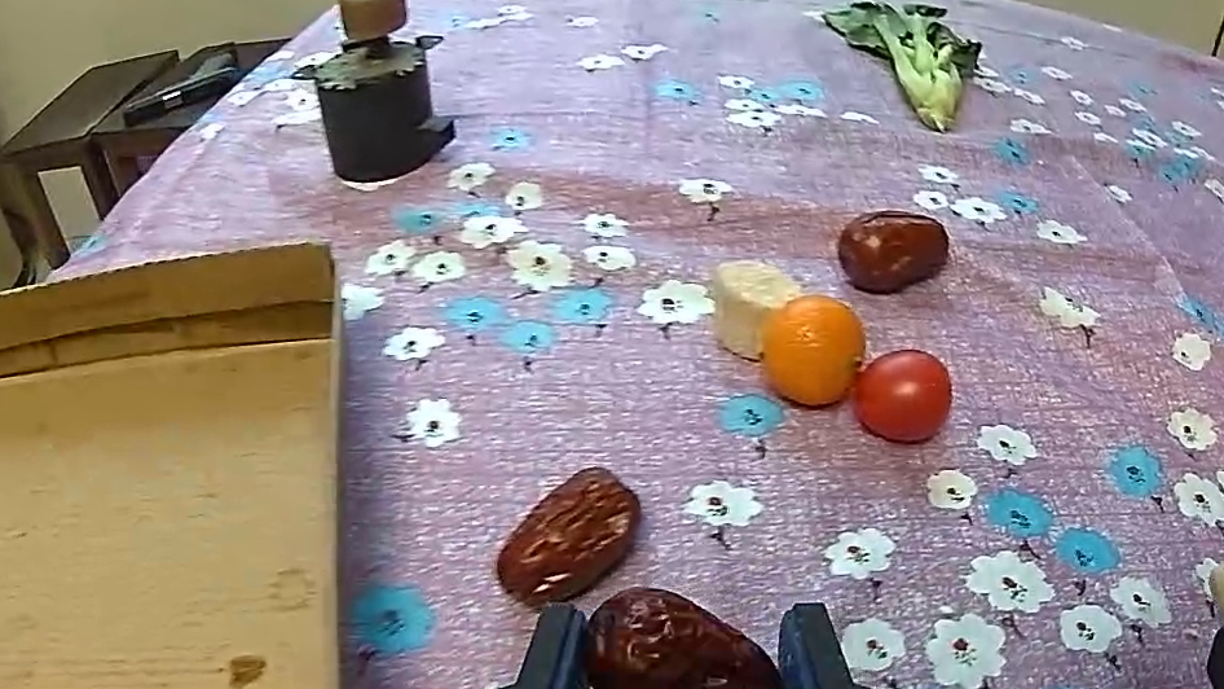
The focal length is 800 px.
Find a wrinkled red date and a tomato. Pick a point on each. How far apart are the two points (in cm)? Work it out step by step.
Wrinkled red date: at (686, 671), depth ≈ 10.9 cm
Tomato: at (903, 393), depth ≈ 24.7 cm
Difference across the image ≈ 8.3 cm
Depth difference = 24.7 - 10.9 = 13.8 cm
Distance = √(difference across the image² + depth difference²) = √(8.3² + 13.8²) = 16.1 cm
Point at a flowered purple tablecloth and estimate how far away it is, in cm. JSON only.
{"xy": [1110, 246], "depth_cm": 34.8}
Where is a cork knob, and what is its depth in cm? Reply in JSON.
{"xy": [371, 12], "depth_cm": 31.8}
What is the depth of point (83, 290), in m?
0.234
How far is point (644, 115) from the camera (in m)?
0.408
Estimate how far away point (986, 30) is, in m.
0.564
